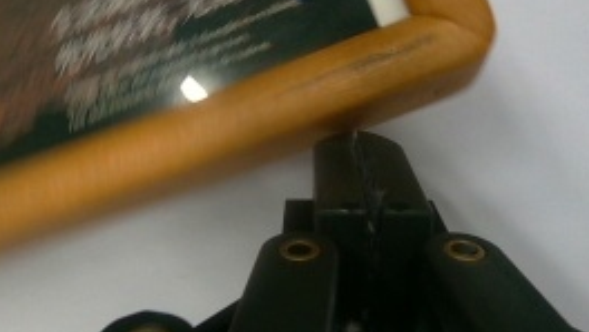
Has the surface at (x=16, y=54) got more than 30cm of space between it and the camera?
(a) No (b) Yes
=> (a)
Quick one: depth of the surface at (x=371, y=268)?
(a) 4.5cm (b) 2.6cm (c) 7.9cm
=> (c)
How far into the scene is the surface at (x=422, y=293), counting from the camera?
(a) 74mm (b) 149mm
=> (a)
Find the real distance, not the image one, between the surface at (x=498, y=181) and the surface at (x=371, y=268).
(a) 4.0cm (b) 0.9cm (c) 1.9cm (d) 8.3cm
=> (d)
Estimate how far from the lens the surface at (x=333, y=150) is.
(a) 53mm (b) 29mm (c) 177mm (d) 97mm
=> (d)
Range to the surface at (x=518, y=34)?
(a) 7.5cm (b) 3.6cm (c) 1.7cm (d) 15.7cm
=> (d)
